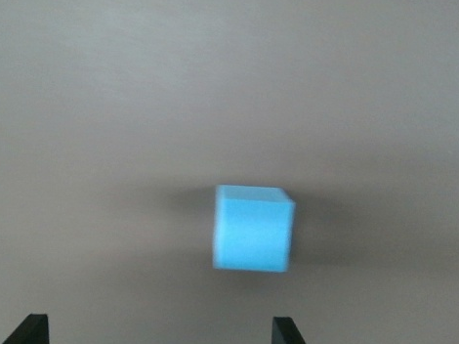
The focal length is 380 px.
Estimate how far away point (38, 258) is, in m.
0.398
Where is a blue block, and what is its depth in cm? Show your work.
Location: (253, 215)
Endpoints: (215, 226), (290, 230)
Size in the image = sqrt((290 - 215)^2 + (230 - 226)^2) = 75 px
Real size: about 6.0 cm
Depth = focal length * real size / size in the image = 380 * 6.0 / 75 = 30.4 cm
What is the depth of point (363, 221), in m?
0.369
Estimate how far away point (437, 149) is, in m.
0.349
